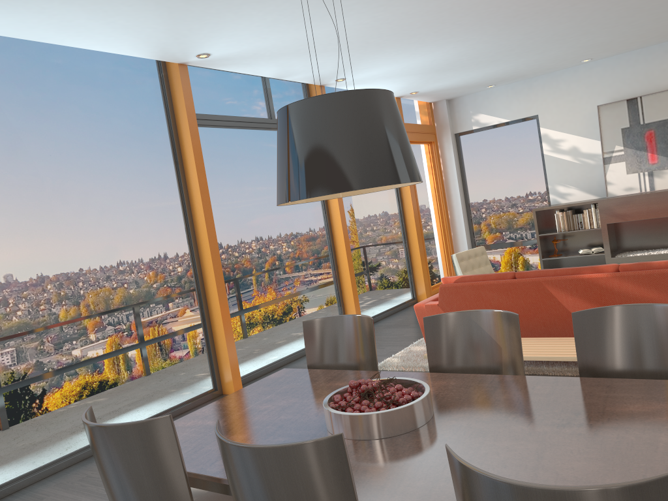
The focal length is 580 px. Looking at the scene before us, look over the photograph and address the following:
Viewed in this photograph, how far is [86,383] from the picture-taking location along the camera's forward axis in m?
4.51

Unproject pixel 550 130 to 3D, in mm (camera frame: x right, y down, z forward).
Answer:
(3335, -1773, 8895)

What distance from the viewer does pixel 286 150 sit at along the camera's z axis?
81.6 inches

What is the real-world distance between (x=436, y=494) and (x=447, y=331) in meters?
1.29

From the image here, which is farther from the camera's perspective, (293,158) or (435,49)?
(435,49)

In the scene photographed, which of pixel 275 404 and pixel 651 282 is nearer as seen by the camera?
pixel 275 404

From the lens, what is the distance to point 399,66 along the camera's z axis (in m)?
6.82

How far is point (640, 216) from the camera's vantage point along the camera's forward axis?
7746 millimetres

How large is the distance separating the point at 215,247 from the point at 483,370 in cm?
333

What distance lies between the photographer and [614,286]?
418cm

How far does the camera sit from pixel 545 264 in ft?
28.4

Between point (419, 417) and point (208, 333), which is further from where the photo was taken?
point (208, 333)

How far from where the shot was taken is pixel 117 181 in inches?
194

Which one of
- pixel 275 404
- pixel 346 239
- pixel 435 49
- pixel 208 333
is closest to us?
pixel 275 404

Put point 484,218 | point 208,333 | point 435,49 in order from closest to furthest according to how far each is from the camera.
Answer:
point 208,333
point 435,49
point 484,218

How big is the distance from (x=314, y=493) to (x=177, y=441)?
0.63 metres

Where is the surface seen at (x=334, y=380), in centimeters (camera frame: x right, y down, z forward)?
(0, 68, 291)

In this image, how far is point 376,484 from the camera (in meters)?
1.74

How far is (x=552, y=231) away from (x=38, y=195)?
275 inches

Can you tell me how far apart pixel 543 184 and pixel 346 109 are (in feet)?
25.9

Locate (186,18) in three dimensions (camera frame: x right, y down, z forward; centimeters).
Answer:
(-110, -168, 429)

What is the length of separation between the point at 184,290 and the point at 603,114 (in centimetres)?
643

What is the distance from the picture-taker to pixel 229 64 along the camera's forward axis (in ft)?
18.5
